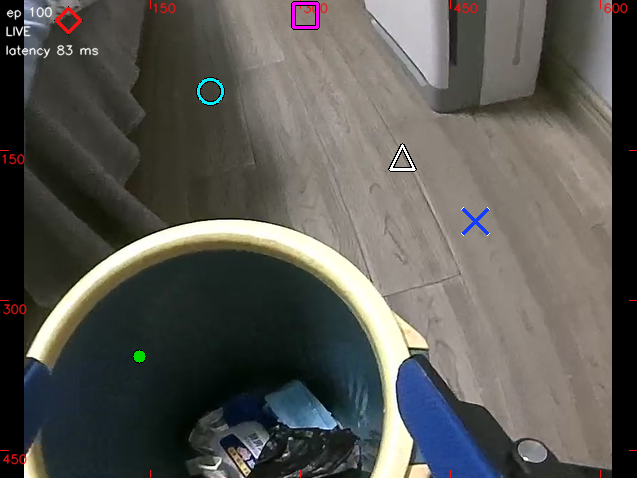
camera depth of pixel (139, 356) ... 0.340 m
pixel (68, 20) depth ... 0.447 m
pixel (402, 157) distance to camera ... 0.693 m
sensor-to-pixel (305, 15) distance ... 1.042 m
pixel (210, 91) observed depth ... 0.881 m
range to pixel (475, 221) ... 0.604 m
